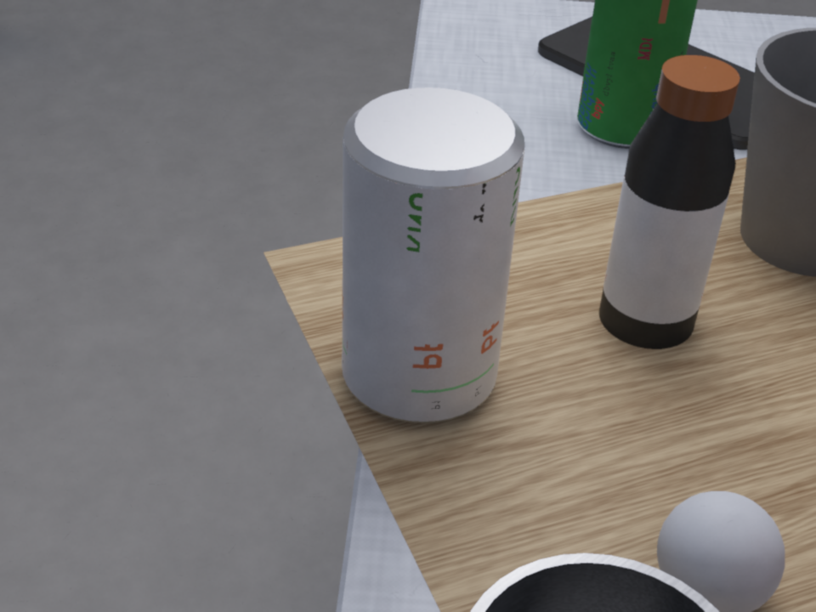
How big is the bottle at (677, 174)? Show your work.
True span ≈ 13.0 cm
Opposite edges: (635, 346), (707, 56)
Span in pixels = √((707 − 635)² + (346 − 56)²) = 299 px
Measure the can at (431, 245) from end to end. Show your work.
True span ≈ 13.2 cm
Opposite edges: (427, 423), (435, 88)
Span in pixels = √((435 − 427)² + (423 − 88)²) = 335 px
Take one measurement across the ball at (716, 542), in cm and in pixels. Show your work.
True span ≈ 4.1 cm
Opposite edges: (672, 511), (778, 585)
Span in pixels = √((778 − 672)² + (585 − 511)²) = 129 px
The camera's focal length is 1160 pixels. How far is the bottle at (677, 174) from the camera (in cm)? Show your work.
Depth = focal length × true span / span in pixels = 1160 × 13.0 / 299 = 50.4 cm
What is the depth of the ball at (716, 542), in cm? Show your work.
Depth = focal length × true span / span in pixels = 1160 × 4.1 / 129 = 36.9 cm
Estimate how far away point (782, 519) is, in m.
0.441
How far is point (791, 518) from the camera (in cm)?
44.2
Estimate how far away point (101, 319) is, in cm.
156.1
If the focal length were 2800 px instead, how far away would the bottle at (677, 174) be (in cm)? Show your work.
Depth = focal length × true span / span in pixels = 2800 × 13.0 / 299 = 121.7 cm
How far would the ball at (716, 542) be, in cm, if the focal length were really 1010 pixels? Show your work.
Depth = focal length × true span / span in pixels = 1010 × 4.1 / 129 = 32.1 cm
